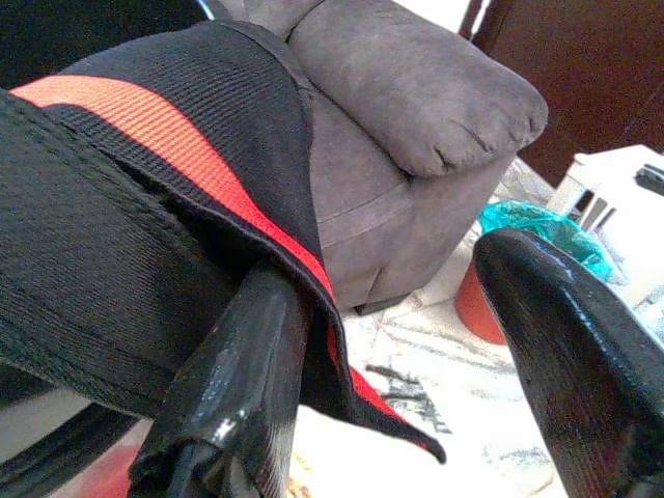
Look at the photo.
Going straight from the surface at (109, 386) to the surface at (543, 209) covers 110 cm.
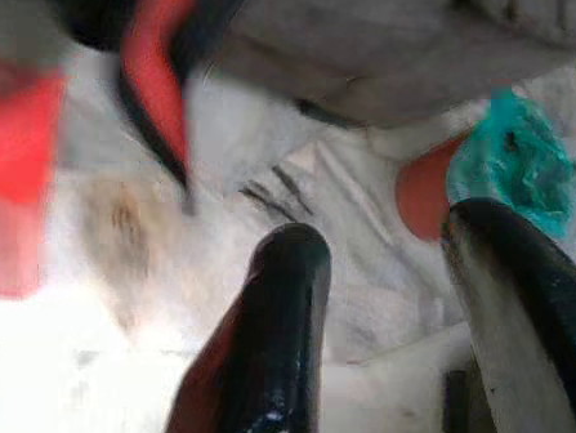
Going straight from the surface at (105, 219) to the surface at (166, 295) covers 14 cm.
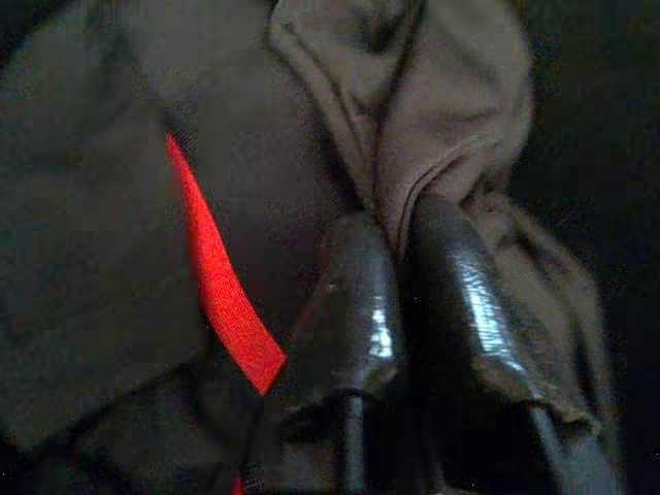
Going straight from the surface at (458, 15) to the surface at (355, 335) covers 11 cm.
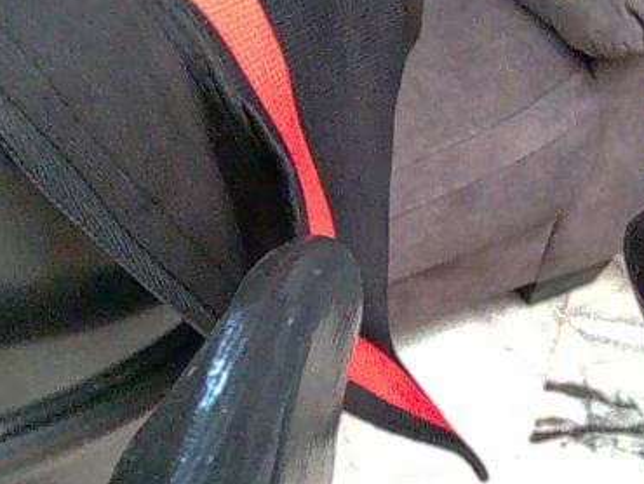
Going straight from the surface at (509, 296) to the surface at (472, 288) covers 10 cm.
